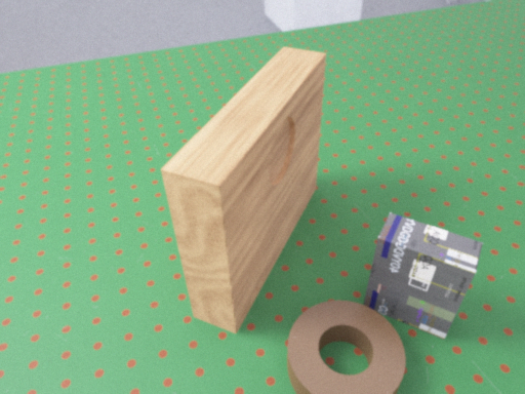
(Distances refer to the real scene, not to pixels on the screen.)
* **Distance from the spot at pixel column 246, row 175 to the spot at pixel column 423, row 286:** 12.6 centimetres
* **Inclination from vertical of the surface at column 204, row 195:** 0 degrees
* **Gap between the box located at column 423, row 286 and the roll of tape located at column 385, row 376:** 1.2 centimetres
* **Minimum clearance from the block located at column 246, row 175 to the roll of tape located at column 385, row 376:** 3.6 centimetres
